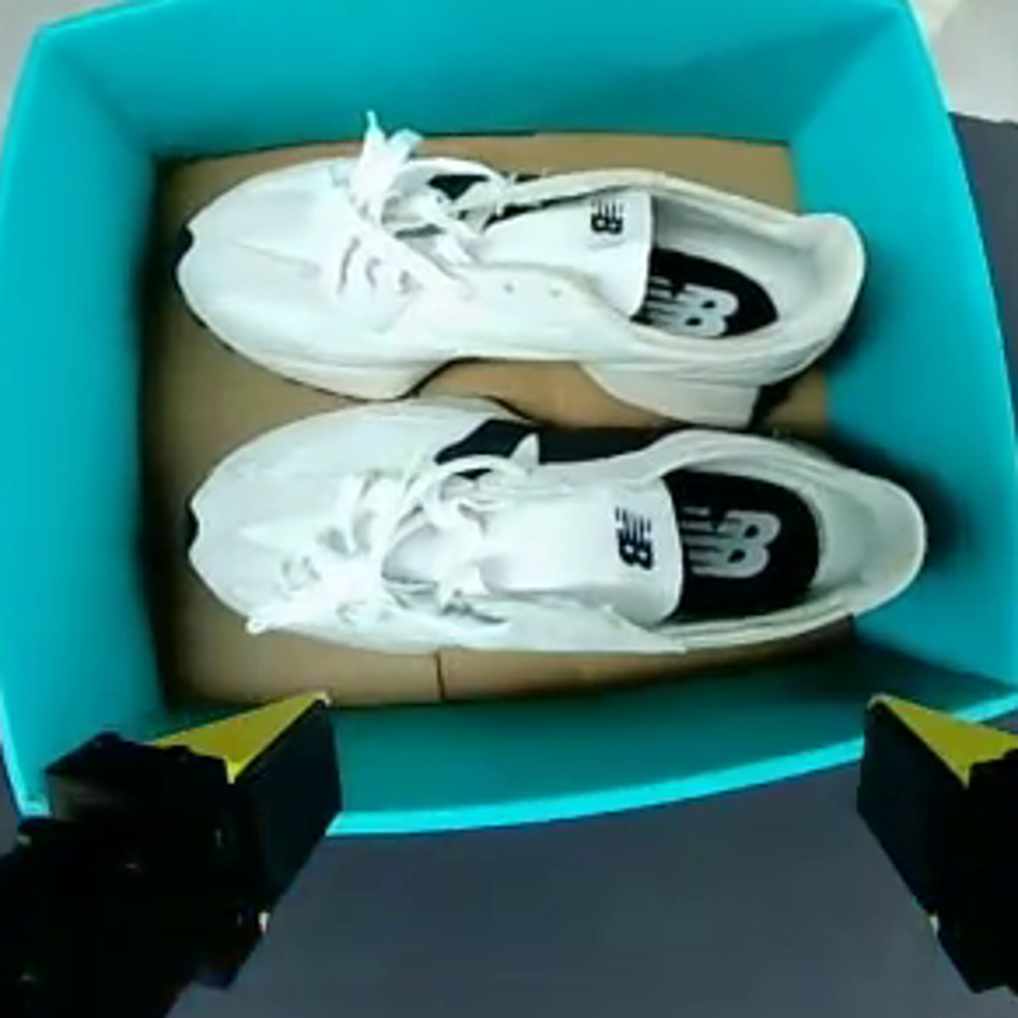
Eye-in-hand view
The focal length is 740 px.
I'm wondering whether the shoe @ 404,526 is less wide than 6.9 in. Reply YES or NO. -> YES
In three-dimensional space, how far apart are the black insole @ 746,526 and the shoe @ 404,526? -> About 6 in.
